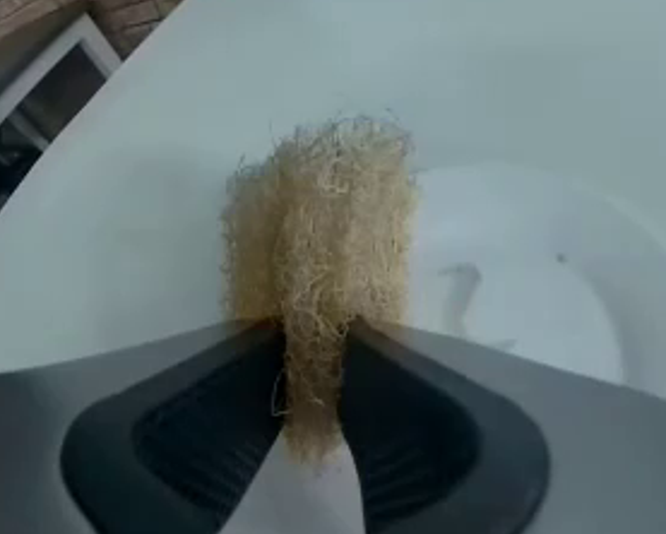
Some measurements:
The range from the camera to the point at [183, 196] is 19.8 centimeters.
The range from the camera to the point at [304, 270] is 10.6 centimeters.
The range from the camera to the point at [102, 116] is 26.5 centimeters.
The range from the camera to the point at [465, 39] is 19.1 centimeters.
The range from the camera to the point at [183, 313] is 16.6 centimeters.
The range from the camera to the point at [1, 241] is 23.0 centimeters.
